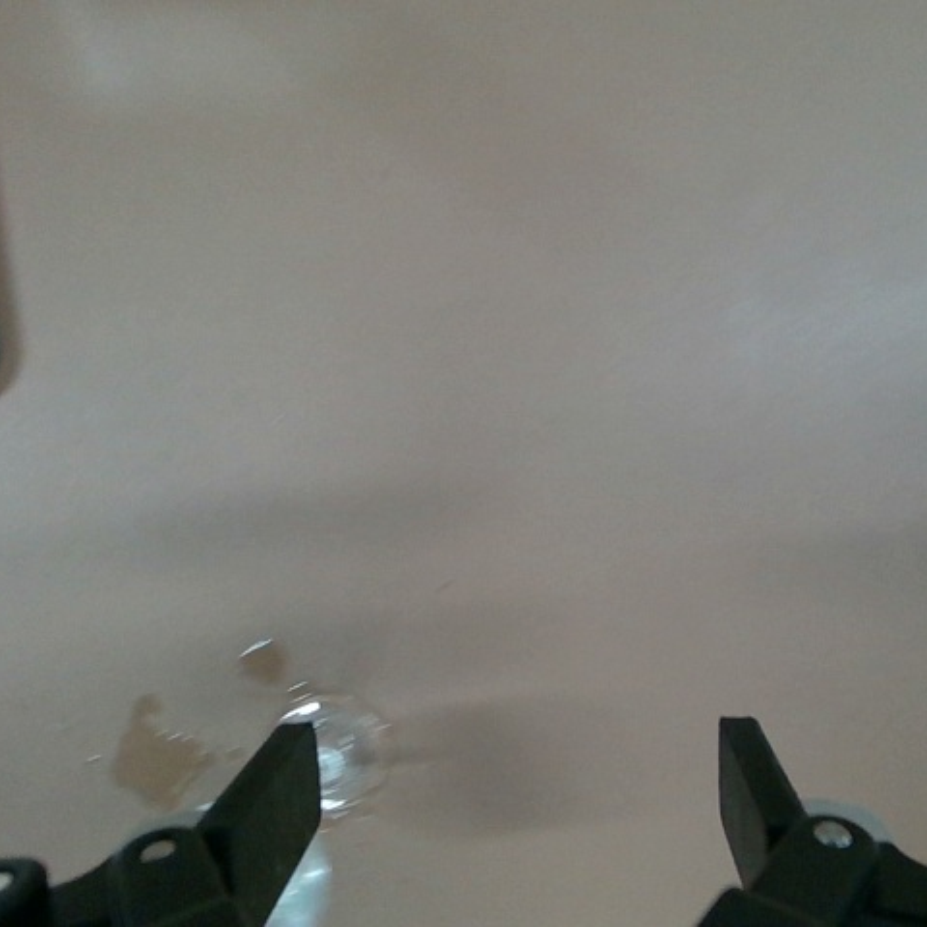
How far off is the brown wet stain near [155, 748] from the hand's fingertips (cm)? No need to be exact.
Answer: 37 cm
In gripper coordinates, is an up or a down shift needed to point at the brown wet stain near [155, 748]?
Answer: down
